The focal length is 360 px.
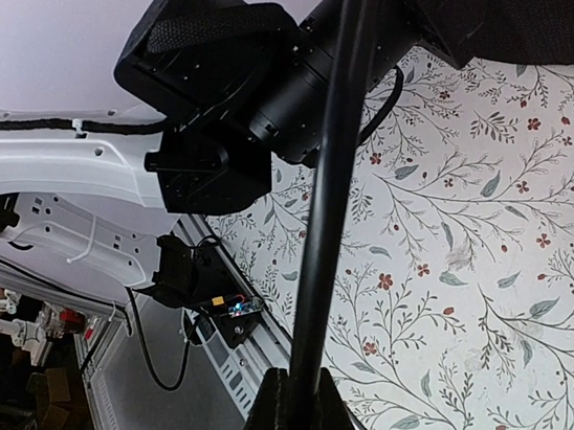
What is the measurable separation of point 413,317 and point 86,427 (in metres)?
2.982

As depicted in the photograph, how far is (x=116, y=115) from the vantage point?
219 mm

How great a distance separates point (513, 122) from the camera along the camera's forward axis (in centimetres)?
34.3

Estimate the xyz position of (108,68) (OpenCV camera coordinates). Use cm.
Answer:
(-29.6, -23.8, 50.5)

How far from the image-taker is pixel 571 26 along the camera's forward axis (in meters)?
0.260

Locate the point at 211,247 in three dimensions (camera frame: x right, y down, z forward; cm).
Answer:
(-12.6, 5.4, 58.6)

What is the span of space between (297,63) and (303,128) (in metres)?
0.035

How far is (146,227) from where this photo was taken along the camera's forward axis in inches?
27.35

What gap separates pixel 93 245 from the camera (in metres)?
0.355

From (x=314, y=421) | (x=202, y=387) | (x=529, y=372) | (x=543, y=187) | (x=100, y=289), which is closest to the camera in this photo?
(x=314, y=421)

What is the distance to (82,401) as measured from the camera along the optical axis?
218.9 centimetres

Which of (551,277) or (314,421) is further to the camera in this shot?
(551,277)

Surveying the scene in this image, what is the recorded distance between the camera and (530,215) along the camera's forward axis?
11.94 inches

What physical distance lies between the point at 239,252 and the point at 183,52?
0.436 meters

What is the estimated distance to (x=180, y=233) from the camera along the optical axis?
69.3cm

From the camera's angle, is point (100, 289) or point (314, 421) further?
point (100, 289)

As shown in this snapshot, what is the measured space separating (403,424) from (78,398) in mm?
2821
